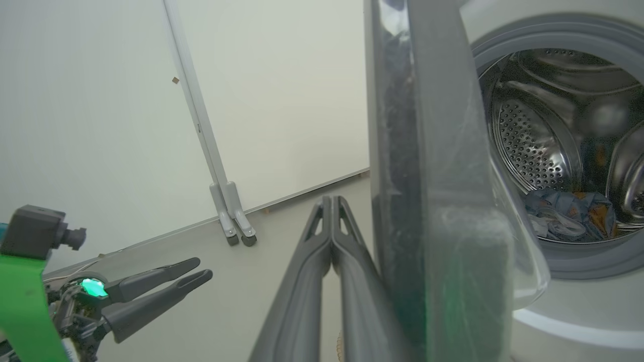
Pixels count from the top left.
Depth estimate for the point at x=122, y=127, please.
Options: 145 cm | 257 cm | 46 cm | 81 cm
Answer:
81 cm
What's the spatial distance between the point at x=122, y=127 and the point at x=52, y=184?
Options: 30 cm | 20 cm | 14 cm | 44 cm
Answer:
30 cm
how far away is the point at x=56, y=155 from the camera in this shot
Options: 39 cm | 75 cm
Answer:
75 cm
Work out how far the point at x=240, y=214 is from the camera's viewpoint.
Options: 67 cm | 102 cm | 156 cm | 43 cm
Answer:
102 cm
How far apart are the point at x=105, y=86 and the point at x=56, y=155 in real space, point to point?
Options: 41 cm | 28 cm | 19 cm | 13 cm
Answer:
28 cm
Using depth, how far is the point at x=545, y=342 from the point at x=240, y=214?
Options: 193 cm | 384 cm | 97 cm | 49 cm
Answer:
97 cm
